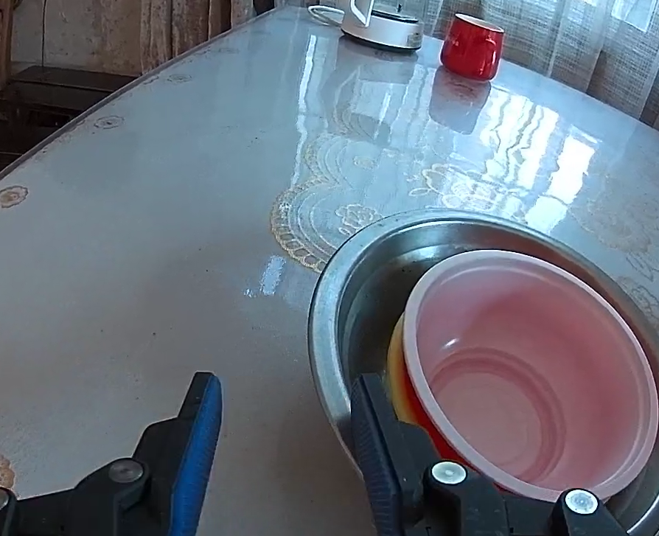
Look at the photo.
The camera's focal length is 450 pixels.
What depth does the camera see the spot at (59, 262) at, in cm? Around 22 centimeters.
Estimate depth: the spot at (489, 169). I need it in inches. Around 16 inches.
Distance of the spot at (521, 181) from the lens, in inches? Around 16 inches.
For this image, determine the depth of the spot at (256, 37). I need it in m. Around 0.59 meters.
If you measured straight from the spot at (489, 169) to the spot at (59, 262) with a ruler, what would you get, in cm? Around 36 centimeters.
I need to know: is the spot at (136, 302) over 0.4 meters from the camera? No.
